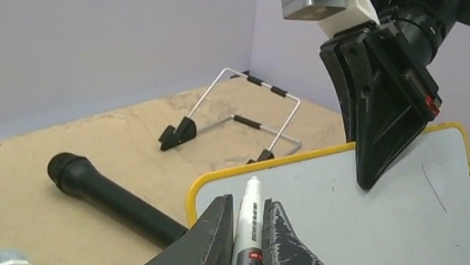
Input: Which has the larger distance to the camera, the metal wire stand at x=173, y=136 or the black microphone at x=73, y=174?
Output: metal wire stand
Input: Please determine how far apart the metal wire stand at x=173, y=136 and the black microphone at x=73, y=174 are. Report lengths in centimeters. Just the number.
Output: 17.5
